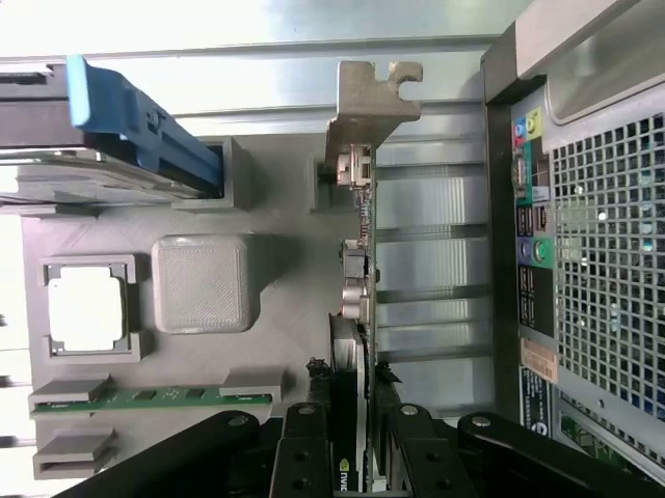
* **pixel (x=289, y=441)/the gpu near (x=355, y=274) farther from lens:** gpu near (x=355, y=274)
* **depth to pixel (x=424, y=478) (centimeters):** 7.6
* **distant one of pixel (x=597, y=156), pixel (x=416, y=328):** pixel (x=416, y=328)
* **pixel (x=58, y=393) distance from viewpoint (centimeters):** 23.2
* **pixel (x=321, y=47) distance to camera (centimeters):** 25.4
